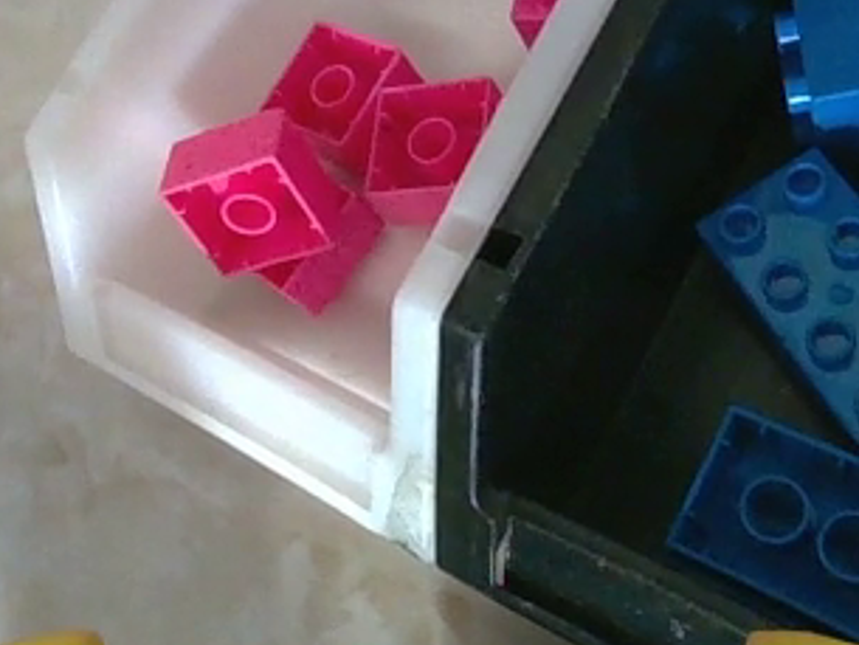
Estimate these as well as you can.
**If you average the pixel positions of the pink brick at (246,187) and the pink lego at (429,125), is the result to the left or right of the pink lego at (429,125)? Format: JSON**
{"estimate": "left"}

**If the pink lego at (429,125) and the pink brick at (246,187) were both pushed leftward across the camera's view, which of the pink lego at (429,125) or the pink brick at (246,187) would be in the lead? Format: JSON**
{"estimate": "the pink brick"}

